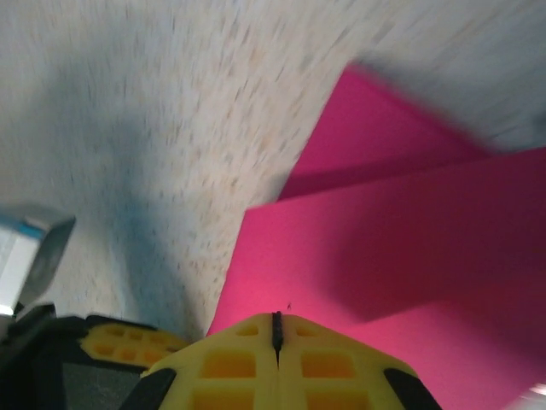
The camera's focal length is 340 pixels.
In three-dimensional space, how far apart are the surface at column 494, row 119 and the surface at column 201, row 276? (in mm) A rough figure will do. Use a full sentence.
Going straight from the surface at column 494, row 119 to the surface at column 201, row 276 covers 144 millimeters.

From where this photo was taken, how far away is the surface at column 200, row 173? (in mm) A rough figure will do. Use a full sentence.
The distance between the camera and the surface at column 200, row 173 comes out to 163 millimeters.

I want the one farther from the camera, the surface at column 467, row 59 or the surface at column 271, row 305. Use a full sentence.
From the camera's viewpoint, the farther of the surface at column 467, row 59 and the surface at column 271, row 305 is the surface at column 271, row 305.

